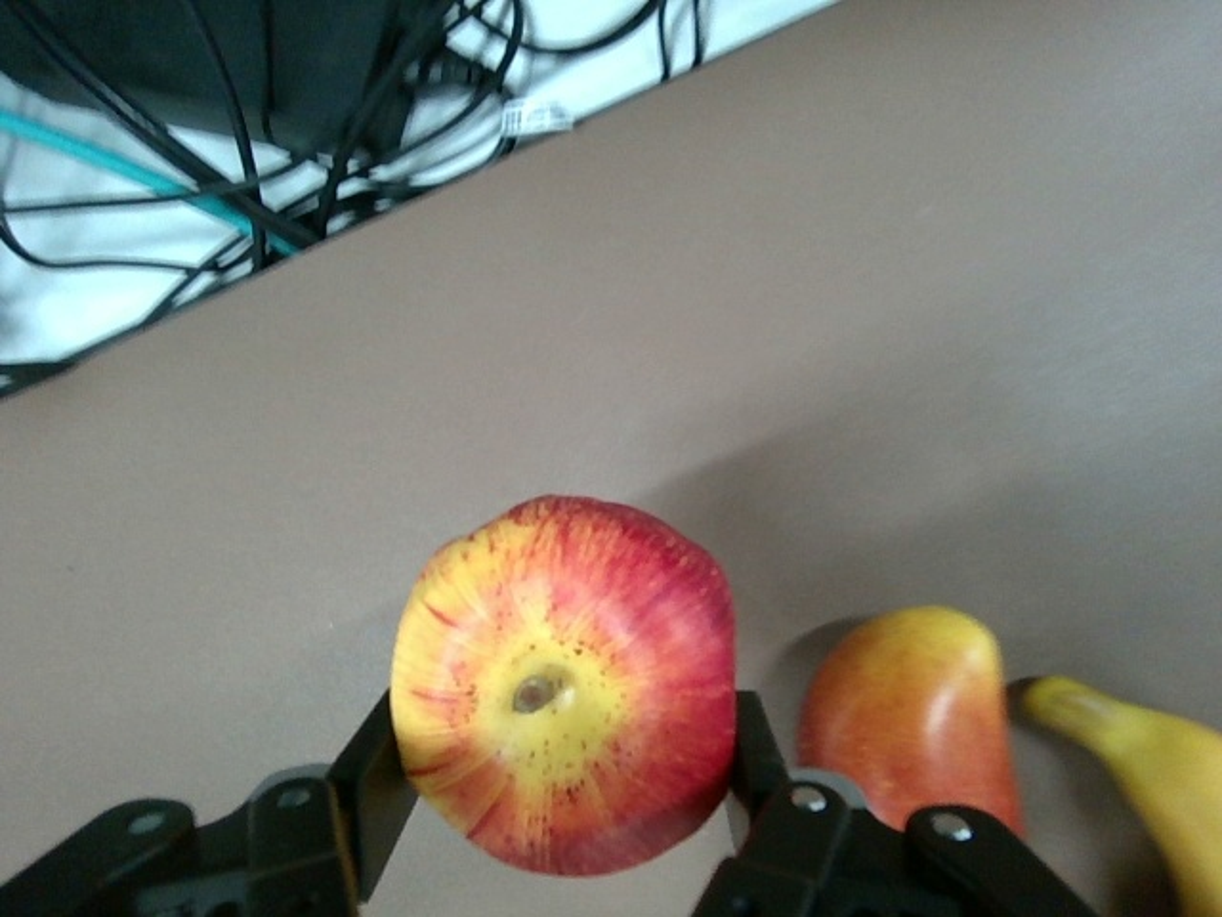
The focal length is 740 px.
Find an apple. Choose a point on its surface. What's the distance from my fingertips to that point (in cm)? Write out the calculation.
Where the fingertips would meet: pixel (570, 746), depth ≈ 16.4 cm
Apple: pixel (562, 669), depth ≈ 12.5 cm
Forward = object depth - fingertip depth = 12.5 - 16.4 = -3.9 cm
Right of the fingertips ≈ 0.1 cm
Down from the fingertips ≈ -2.8 cm
Total distance = sqrt(forward^2 + right^2 + down^2) = sqrt((-3.9)^2 + 0.1^2 + (-2.8)^2) = 4.8 cm
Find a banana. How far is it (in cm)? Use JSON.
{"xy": [1165, 759], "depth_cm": 22.5}
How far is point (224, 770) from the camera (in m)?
0.295
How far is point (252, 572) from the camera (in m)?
0.301
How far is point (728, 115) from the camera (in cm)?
28.7
